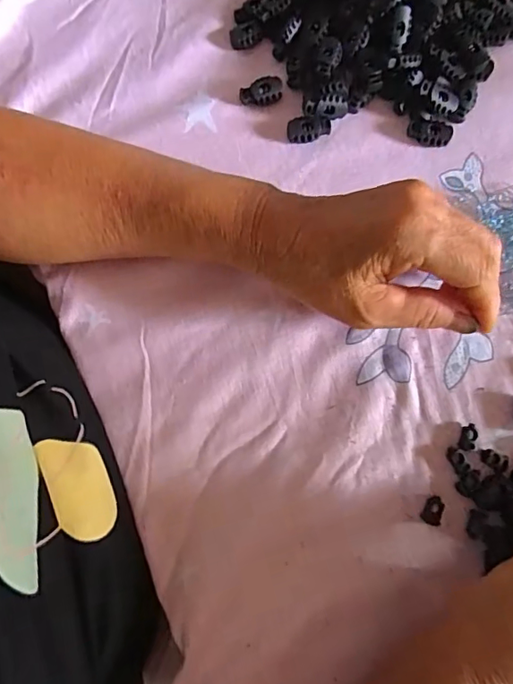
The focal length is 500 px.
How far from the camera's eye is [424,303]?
0.826 ft

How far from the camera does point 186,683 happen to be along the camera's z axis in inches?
10.70

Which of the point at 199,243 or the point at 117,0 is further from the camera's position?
the point at 117,0

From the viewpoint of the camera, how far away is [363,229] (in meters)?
0.23

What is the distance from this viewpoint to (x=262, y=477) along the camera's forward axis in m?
0.29

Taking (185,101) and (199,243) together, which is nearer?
(199,243)

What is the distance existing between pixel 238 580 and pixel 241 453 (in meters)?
0.07

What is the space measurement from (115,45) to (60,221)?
15.8 cm

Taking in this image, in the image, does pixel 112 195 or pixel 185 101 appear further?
pixel 185 101

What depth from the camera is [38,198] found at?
0.27 meters

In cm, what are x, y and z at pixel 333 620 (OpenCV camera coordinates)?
(4.3, 15.2, 27.4)

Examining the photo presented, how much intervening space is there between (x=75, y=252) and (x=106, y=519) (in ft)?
0.48

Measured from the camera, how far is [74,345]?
1.032 ft

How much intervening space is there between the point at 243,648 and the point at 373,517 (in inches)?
3.87

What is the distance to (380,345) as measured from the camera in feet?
0.99

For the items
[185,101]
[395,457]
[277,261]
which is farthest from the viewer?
[185,101]

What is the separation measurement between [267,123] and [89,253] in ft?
0.47

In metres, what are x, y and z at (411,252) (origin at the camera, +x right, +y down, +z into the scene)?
(0.072, -0.042, 0.226)

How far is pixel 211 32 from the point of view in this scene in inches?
13.46

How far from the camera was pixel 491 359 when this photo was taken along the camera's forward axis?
29.6 cm

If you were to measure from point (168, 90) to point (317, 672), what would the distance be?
36.5 centimetres

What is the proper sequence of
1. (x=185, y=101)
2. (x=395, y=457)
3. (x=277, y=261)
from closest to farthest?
(x=277, y=261)
(x=395, y=457)
(x=185, y=101)

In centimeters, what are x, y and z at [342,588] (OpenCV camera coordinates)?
(4.8, 13.5, 27.6)
